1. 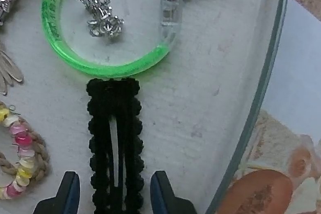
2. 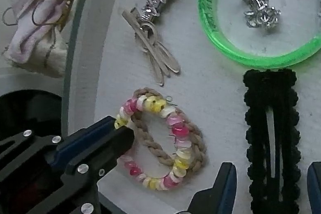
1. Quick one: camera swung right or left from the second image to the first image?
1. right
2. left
1
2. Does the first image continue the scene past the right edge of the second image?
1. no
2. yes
2
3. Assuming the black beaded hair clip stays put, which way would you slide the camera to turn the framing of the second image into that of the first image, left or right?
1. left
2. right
2
